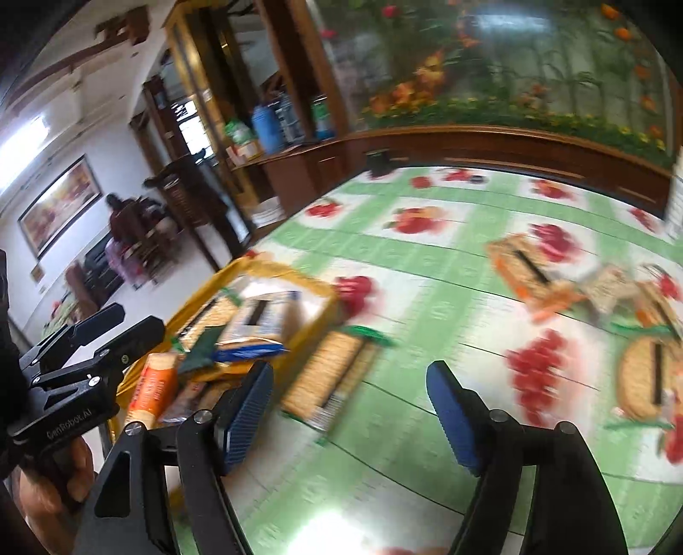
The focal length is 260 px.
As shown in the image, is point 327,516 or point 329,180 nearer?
point 327,516

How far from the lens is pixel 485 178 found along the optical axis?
0.42 metres

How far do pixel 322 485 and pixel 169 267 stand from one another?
342.0 cm

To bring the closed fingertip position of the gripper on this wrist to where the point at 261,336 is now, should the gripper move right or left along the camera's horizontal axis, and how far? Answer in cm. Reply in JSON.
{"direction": "left", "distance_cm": 7.2}

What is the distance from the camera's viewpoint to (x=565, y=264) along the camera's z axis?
0.23m

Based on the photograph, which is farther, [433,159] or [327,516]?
[433,159]

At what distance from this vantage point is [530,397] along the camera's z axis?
0.497ft

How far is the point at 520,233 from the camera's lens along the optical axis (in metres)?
0.29

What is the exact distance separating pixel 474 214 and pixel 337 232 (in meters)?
0.21

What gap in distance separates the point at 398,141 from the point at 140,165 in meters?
4.77

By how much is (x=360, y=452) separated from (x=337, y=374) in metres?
0.06

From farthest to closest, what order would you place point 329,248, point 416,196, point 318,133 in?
point 318,133
point 416,196
point 329,248

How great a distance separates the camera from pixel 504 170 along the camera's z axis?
43.2 cm

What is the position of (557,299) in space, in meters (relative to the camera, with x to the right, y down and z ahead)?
(0.188, 0.005, 0.181)

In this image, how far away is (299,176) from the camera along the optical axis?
4.750 feet

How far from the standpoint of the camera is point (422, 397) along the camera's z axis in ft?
0.61

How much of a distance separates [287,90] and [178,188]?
938mm

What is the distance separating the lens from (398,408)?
18.5 centimetres

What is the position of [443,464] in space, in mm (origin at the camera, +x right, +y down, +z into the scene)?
(65, 116, 142)

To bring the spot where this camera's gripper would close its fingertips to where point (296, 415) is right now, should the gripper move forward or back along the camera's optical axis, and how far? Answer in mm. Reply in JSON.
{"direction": "forward", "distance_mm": 56}

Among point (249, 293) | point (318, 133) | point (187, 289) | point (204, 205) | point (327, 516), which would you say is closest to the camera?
point (327, 516)

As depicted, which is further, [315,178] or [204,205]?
[315,178]

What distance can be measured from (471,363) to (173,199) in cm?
99.1

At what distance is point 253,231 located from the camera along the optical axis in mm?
1244

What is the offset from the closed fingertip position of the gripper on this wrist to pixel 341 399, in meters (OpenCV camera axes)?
(-0.006, 0.042, 0.055)

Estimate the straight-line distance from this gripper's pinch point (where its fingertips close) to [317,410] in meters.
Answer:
0.08

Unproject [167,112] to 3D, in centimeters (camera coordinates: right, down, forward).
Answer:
(-243.7, -244.7, 225.5)
